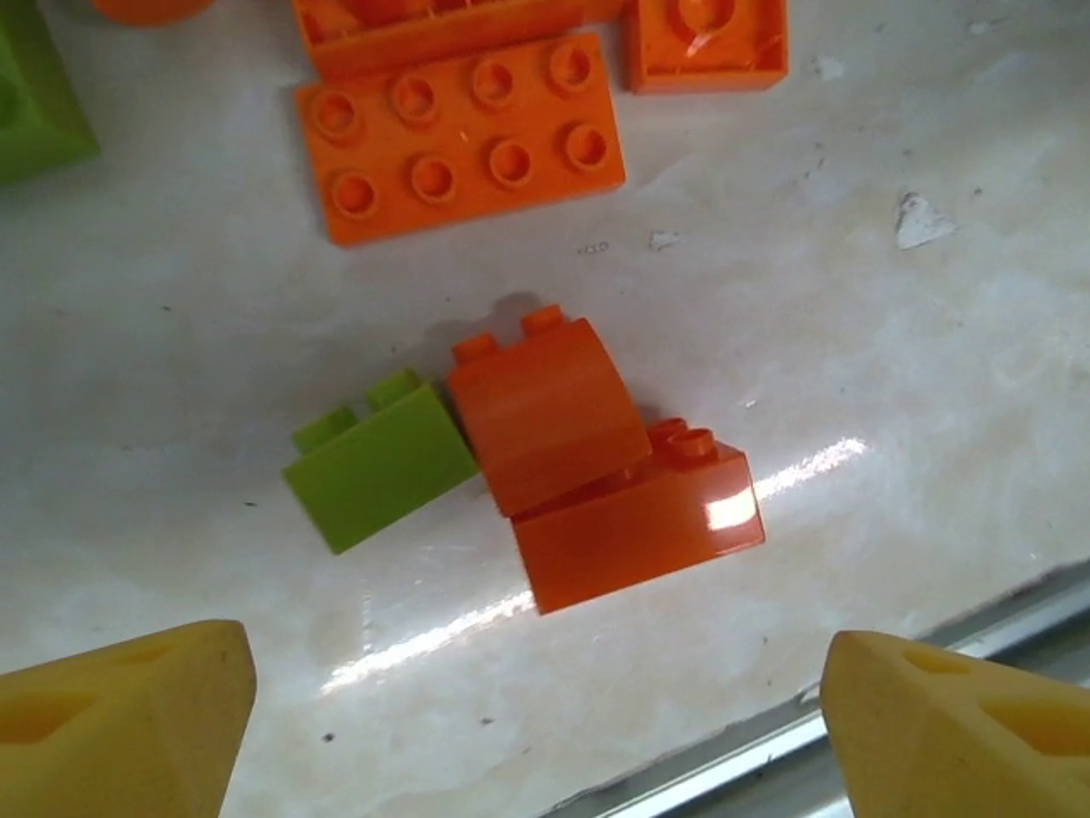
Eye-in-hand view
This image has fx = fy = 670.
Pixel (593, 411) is 1 inch above the table.
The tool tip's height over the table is 3 inches.
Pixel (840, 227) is 0 inches above the table.
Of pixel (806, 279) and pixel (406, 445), pixel (806, 279) is lower.
